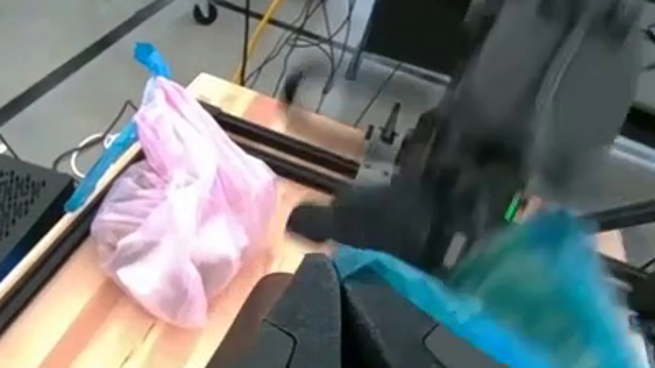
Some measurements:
Tell me the distance from the viewpoint to the surface at column 105, row 110. (Unit: centimeters)
Answer: It's 204.8 cm away.
the depth at the surface at column 217, row 120? (Unit: centimeters)
Answer: 83.1 cm.
Does the surface at column 84, row 40 or the surface at column 96, row 350 sit farther from the camera?
Answer: The surface at column 84, row 40, I'd say.
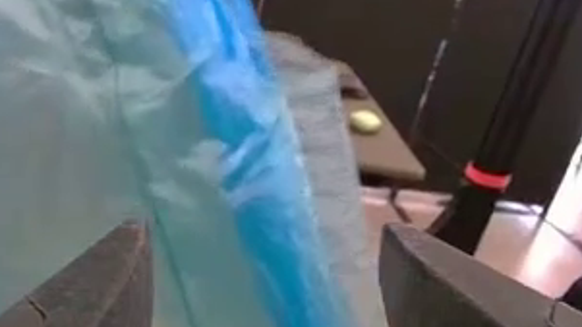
Tell me the distance from the viewpoint to the surface at column 548, row 235. (Unit: centimeters)
Answer: It's 314.9 cm away.
the depth at the surface at column 356, row 0? (Unit: centimeters)
Answer: 256.4 cm.
Does the surface at column 561, row 157 or the surface at column 486, row 8 sit farther from the camera?
Answer: The surface at column 561, row 157, I'd say.
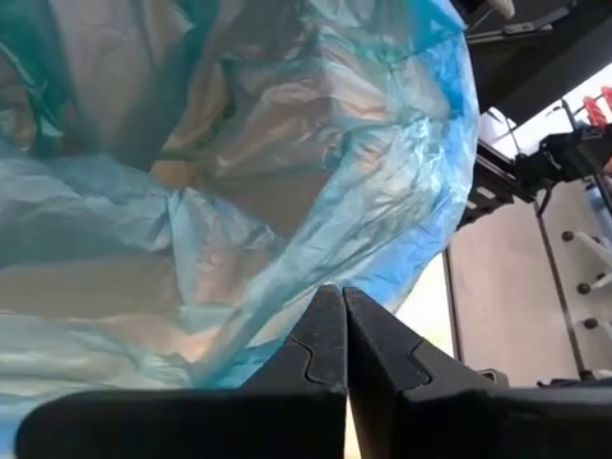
Tell me the distance from the viewpoint to the surface at column 429, row 334. (Unit: centimeters)
Answer: It's 50.9 cm away.
the depth at the surface at column 574, row 362? (Unit: centimeters)
Answer: 211.6 cm.
Does the surface at column 510, row 221 or the surface at column 116, row 431 sit farther from the camera?
Answer: The surface at column 510, row 221, I'd say.
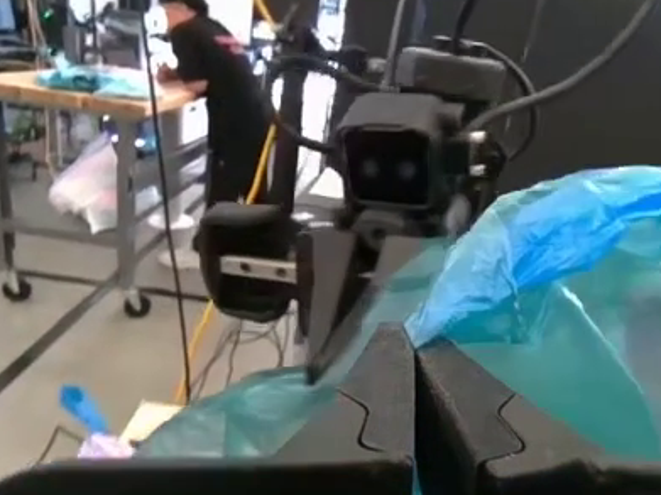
Tell me the distance from the viewpoint to the surface at column 480, row 399. (Unit: centimeters)
Answer: It's 7.1 cm away.
the depth at the surface at column 134, row 406? (Unit: centimeters)
Answer: 211.9 cm.
Does the surface at column 21, row 56 or the surface at column 129, row 293 sit farther from the camera?
Answer: The surface at column 21, row 56, I'd say.
